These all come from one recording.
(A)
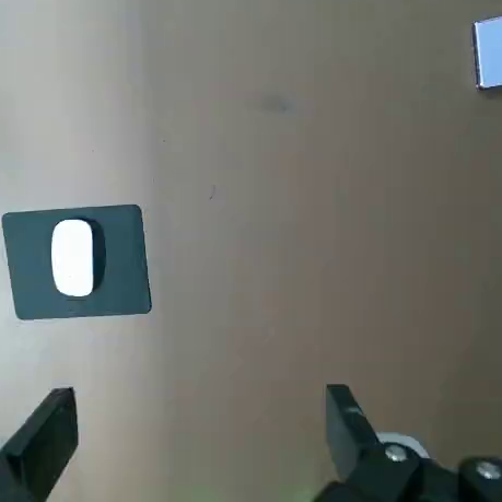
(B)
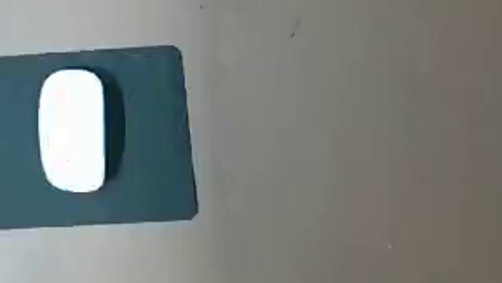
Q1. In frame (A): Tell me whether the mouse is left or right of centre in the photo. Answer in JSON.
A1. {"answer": "left"}

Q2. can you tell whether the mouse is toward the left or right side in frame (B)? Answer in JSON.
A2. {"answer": "left"}

